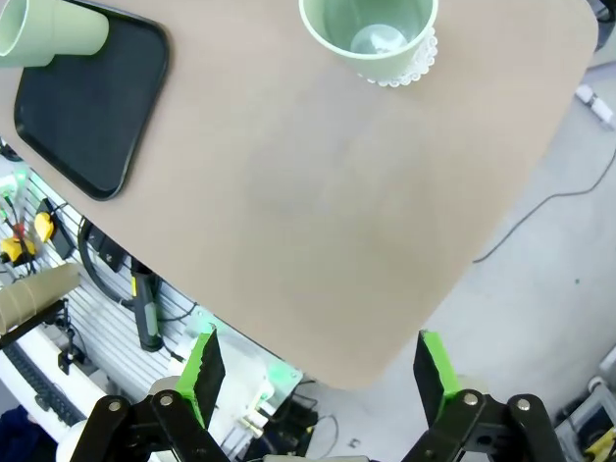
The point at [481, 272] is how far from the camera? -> Roughly 1311 millimeters.
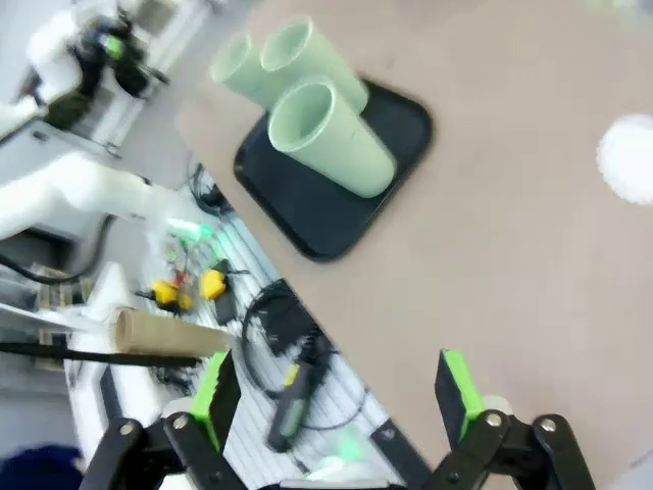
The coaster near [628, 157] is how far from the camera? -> Roughly 298 millimeters.
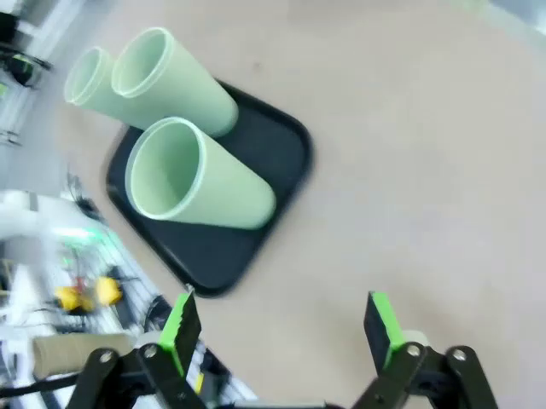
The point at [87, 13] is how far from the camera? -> Roughly 2551 millimeters.
